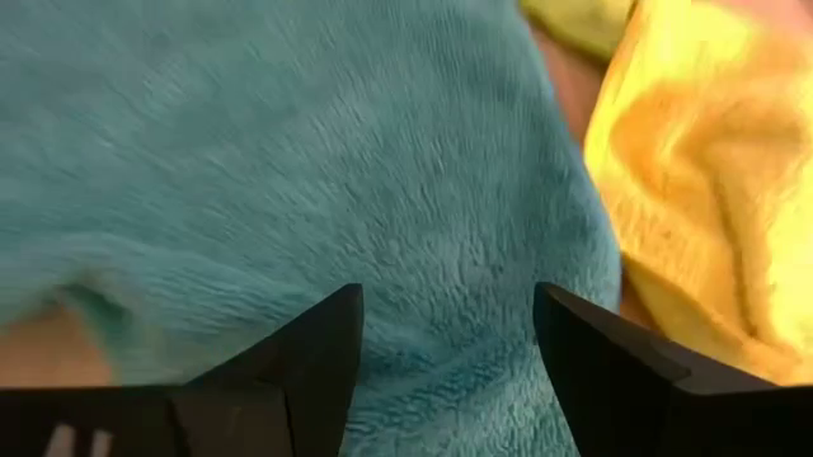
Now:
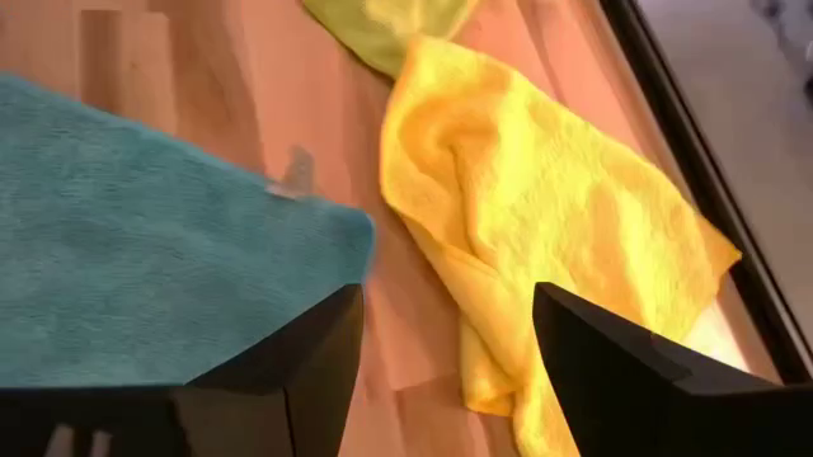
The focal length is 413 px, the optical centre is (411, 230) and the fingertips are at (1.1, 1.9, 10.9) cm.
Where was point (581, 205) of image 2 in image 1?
out of view
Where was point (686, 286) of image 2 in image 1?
out of view
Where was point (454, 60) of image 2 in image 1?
[704, 27]
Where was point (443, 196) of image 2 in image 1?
[700, 241]
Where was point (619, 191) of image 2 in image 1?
out of view
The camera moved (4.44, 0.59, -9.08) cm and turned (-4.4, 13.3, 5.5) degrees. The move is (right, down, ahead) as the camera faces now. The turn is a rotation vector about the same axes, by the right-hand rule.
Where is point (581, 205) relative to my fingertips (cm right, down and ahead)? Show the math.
Match in image 1: out of view, so can't triangulate
Depth by eye ≈ 28.4 cm
Right of the camera = (x - centre x) · depth / focal length = (581 - 411) · 28.4 / 413 = 11.7 cm
Down from the camera = (y - centre y) · depth / focal length = (205 - 230) · 28.4 / 413 = -1.7 cm
From the fingertips = (right, down, depth) - fingertips = (11.7, -1.7, 28.4) - (1.1, 1.9, 10.9) = (10.6, -3.6, 17.5) cm
Would closing now pinch that exact spot? no
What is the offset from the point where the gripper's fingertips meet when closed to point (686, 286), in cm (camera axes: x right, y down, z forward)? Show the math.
Match in image 1: out of view, so can't triangulate
Depth by eye ≈ 28.6 cm
Right of the camera ≈ 19.3 cm
Down from the camera ≈ 3.9 cm
From the fingertips = (right, down, depth) - fingertips = (19.3, 3.9, 28.6) - (1.1, 1.9, 10.9) = (18.2, 2.0, 17.7) cm
Would closing now pinch that exact spot? no
